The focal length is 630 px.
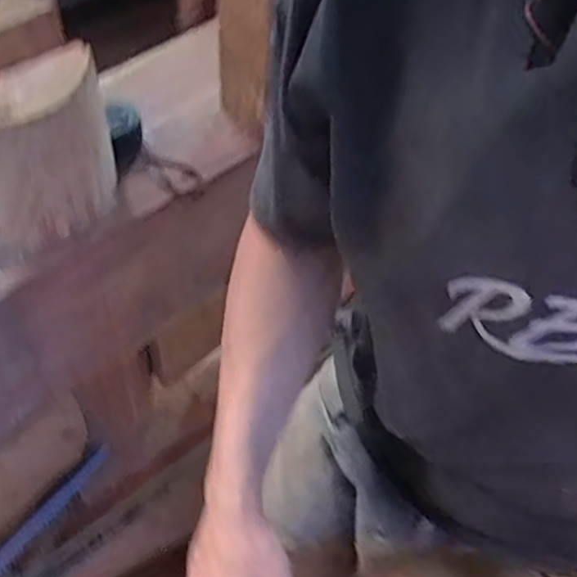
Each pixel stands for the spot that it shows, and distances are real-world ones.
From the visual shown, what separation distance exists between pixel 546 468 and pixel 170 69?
66.7cm

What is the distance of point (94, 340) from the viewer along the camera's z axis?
0.794 metres

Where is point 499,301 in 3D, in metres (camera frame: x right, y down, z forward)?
(0.089, 0.009, 0.302)

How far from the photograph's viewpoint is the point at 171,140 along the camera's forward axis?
769 millimetres

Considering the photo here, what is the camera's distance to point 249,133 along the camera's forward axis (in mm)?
795

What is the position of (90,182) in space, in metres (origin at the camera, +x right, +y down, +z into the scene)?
(-0.209, -0.110, 0.660)

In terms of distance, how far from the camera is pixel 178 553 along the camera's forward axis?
1258 mm

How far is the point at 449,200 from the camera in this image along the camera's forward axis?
291 mm

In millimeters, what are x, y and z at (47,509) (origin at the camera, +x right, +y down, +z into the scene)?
(-414, 380, 993)

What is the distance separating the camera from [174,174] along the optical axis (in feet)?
2.412

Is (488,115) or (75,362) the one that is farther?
(75,362)

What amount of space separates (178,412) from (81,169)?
23.84 inches

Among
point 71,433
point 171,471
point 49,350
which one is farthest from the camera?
point 171,471

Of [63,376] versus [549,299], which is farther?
[63,376]

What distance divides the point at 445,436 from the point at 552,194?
22.7cm

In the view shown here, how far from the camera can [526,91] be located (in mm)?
255

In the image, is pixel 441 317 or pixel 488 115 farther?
pixel 441 317

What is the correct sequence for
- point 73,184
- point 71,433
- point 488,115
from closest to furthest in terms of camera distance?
point 488,115, point 73,184, point 71,433

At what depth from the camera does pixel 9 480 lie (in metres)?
0.886

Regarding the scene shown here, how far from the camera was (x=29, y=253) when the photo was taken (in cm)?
66.0

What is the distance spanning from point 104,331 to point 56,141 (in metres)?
0.280

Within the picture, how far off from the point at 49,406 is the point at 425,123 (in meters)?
0.701

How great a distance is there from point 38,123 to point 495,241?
42.7 cm
